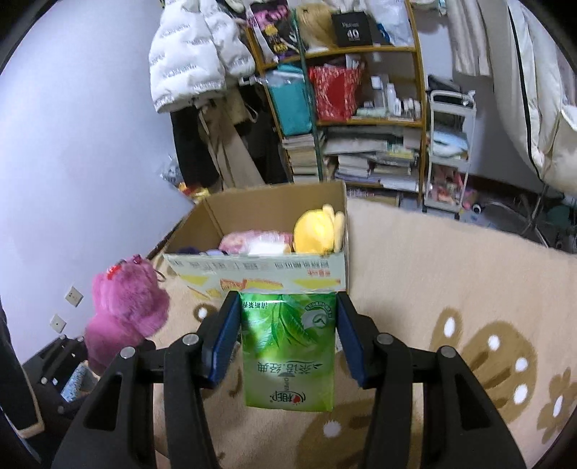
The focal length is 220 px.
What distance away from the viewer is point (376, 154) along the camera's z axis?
2.989 ft

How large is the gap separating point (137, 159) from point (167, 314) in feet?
3.811

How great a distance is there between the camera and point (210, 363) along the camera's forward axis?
0.065 meters

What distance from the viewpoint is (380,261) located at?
327 mm

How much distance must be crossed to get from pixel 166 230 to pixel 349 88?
123.7 centimetres

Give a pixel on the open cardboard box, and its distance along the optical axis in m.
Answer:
(267,220), 0.380 m

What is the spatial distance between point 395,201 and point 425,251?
76.9cm

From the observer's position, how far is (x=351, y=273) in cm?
32.4

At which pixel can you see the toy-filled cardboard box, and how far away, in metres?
(260,269), 0.245 metres

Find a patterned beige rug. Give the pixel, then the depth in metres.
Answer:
(451, 260), 0.289 metres

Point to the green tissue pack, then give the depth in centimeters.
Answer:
(289, 346), 10.3 centimeters

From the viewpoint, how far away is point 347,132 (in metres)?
0.934

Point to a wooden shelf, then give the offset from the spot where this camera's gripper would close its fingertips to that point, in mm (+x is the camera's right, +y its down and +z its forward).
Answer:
(361, 123), offset (310, -531, 690)

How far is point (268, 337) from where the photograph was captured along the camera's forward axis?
105 mm

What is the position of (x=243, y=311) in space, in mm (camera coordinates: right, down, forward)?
(-22, 37, 109)

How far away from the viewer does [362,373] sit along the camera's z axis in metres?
0.063

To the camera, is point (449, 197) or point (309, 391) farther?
point (449, 197)

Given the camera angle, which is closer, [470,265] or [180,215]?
[470,265]

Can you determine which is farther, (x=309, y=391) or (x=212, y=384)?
(x=309, y=391)

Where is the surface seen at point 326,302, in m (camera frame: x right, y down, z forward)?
(0.019, 0.030, 0.104)

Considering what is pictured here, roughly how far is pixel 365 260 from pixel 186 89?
31.15 inches

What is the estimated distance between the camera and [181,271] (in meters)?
0.289
